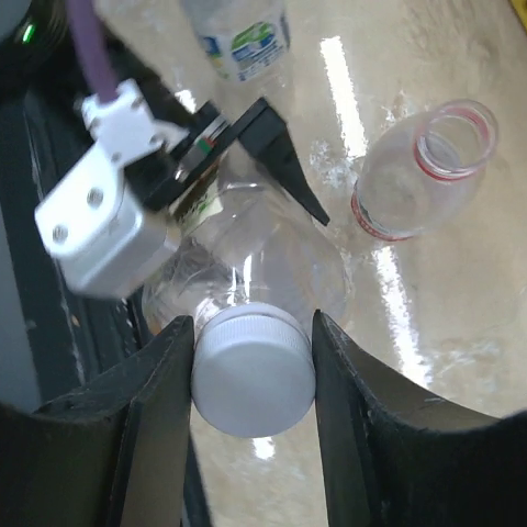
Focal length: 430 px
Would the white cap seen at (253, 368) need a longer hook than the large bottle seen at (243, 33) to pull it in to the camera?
No.
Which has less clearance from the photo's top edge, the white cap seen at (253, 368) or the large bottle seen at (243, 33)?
The large bottle.
